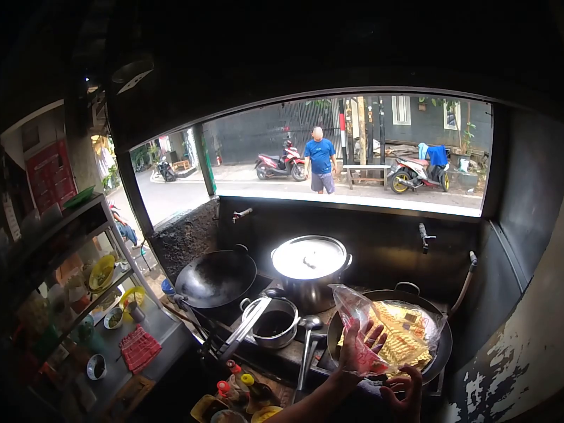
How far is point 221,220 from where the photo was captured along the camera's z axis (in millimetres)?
1389

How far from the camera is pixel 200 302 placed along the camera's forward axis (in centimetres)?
97.9

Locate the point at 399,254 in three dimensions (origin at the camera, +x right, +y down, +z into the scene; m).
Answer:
(0.512, 0.191, 0.842)

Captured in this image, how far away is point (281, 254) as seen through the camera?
0.970 metres

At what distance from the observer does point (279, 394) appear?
1.928 ft

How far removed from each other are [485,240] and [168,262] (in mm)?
1611

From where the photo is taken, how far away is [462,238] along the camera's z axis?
68.7 cm

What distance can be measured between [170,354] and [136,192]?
33.49 inches

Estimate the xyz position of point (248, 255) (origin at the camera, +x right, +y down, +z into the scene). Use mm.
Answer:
(-189, 247, 1196)

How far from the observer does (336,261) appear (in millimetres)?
873

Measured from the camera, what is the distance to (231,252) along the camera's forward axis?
3.997ft

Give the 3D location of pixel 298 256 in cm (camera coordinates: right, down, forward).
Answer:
(6.9, 19.7, 93.7)

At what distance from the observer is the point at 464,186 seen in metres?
3.244

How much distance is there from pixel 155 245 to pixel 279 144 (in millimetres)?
6787

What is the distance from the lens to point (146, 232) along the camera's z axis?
103.3 centimetres

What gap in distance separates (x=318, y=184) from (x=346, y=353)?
352.1 centimetres

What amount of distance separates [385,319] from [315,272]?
13.51 inches
